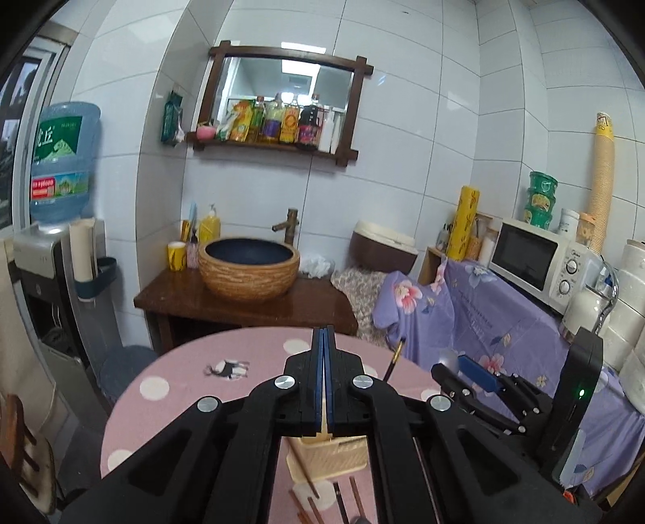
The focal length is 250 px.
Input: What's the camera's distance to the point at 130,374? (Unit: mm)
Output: Depth: 628mm.
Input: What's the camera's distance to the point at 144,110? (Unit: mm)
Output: Depth: 511mm.
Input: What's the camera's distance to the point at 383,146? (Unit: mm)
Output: Depth: 1060mm.
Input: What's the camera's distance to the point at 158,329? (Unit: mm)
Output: Depth: 843mm.
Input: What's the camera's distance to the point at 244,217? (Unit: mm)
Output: Depth: 1093mm.
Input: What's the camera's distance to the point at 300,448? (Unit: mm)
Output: Depth: 236mm.
